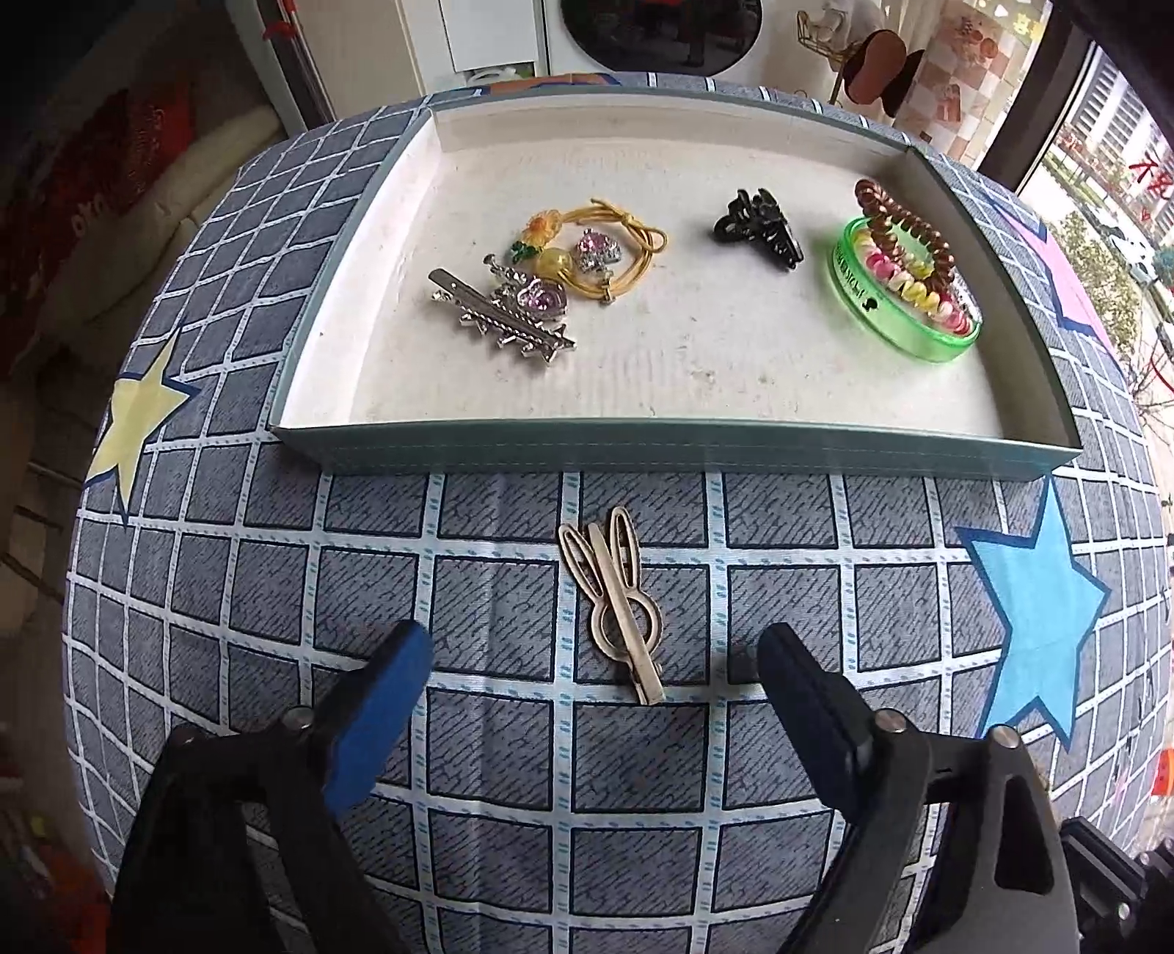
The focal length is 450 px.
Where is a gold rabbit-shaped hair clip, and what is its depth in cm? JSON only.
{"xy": [605, 568], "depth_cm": 12.6}
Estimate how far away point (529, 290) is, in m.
0.15
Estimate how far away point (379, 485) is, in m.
0.14
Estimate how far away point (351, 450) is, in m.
0.12
